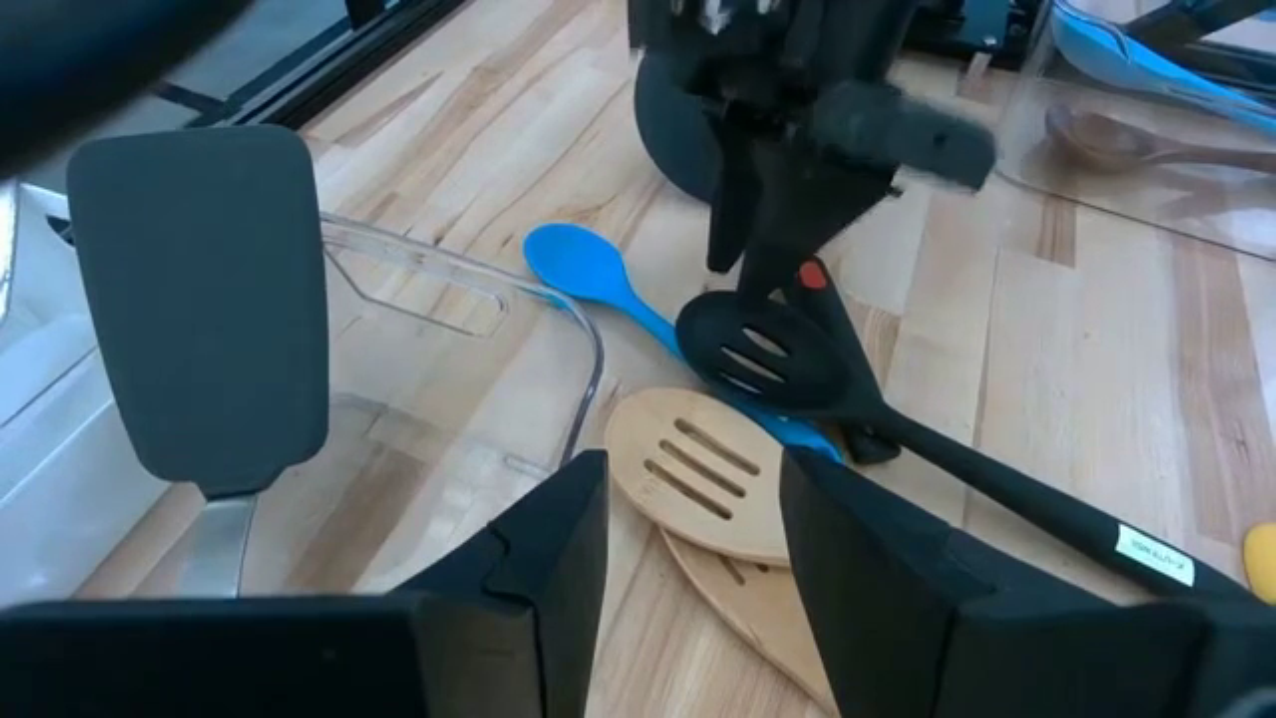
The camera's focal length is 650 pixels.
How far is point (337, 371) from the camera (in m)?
0.32
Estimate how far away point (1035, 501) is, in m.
0.26
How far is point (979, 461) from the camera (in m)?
0.27
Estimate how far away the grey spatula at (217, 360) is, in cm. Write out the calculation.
Actual span: about 6.9 cm
Endpoints: (109, 373), (325, 348)
Span in pixels = sqrt((325 - 109)^2 + (373 - 348)^2) = 217 px
Distance = focal length * actual span / span in pixels = 650 * 6.9 / 217 = 20.7 cm
